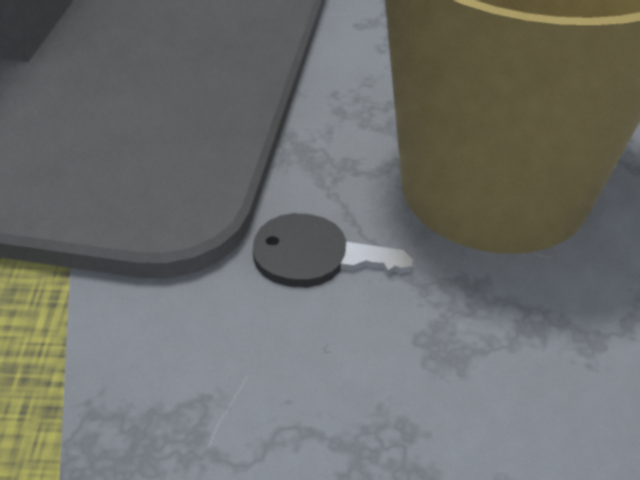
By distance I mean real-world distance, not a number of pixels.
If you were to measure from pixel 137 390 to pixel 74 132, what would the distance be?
0.096 m

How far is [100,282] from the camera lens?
0.250m

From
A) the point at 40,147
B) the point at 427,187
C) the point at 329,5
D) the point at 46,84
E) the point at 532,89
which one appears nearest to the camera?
the point at 532,89

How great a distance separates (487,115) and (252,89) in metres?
0.103

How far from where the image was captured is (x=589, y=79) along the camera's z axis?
0.207 meters

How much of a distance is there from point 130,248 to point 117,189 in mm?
25

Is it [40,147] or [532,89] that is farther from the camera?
[40,147]

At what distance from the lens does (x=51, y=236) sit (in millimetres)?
248

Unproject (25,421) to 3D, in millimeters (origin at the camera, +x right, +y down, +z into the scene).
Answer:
(-71, 44, 217)

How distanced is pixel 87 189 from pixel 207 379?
7.3 centimetres

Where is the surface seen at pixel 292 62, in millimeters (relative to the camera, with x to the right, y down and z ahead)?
(-9, -61, 311)

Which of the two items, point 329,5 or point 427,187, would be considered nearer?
point 427,187

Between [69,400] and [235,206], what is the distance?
7.2cm

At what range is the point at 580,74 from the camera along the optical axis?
8.09 inches

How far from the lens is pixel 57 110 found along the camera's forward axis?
0.289m

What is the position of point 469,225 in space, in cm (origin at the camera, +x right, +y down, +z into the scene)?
(4.2, -0.4, 25.5)

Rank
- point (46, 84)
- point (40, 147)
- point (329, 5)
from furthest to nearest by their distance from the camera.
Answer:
point (329, 5) → point (46, 84) → point (40, 147)

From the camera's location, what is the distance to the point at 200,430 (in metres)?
0.216

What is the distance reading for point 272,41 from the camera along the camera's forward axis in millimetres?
321

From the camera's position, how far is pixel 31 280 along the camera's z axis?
0.250 metres

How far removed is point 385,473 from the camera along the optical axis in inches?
8.22

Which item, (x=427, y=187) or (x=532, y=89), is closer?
(x=532, y=89)
